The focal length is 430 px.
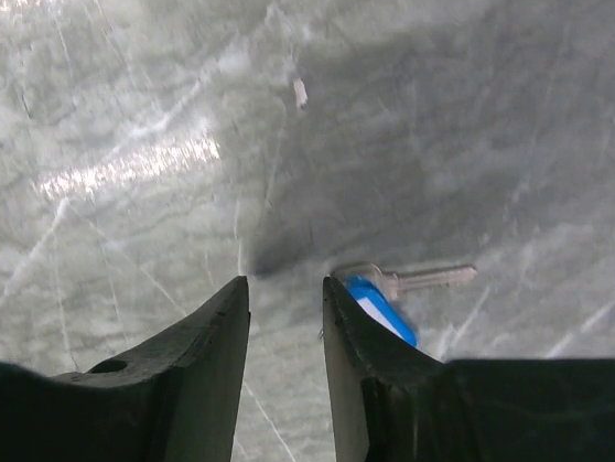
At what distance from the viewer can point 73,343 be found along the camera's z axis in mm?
177

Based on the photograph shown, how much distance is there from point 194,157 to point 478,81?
85mm

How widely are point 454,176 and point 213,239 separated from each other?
82 mm

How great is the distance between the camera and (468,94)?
12.2cm

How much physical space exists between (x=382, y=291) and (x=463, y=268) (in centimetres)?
3.0

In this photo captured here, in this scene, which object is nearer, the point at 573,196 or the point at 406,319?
the point at 573,196

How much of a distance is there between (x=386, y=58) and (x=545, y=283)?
0.104 metres

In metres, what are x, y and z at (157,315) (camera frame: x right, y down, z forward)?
(-0.059, 0.033, 0.168)

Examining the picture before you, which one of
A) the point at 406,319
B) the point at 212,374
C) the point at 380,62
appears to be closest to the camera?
the point at 212,374

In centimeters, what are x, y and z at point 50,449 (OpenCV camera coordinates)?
(-2.5, 2.1, 4.1)

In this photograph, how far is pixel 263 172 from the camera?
0.135 metres

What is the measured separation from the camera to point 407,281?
0.524 feet

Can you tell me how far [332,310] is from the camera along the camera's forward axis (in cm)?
12.1

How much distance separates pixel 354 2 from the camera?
0.109 metres

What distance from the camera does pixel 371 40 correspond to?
0.114 m

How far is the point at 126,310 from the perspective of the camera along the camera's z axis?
16.7 cm

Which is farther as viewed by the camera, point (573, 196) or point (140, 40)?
point (573, 196)

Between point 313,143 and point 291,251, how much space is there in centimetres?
4.1

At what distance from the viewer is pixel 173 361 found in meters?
0.078

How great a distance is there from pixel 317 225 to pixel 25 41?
0.098 m

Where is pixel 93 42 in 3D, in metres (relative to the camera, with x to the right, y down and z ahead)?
(-0.057, -0.050, 0.113)

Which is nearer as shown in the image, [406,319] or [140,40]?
[140,40]

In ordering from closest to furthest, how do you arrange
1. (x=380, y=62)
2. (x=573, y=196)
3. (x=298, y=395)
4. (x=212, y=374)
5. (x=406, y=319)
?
(x=212, y=374) → (x=380, y=62) → (x=573, y=196) → (x=406, y=319) → (x=298, y=395)
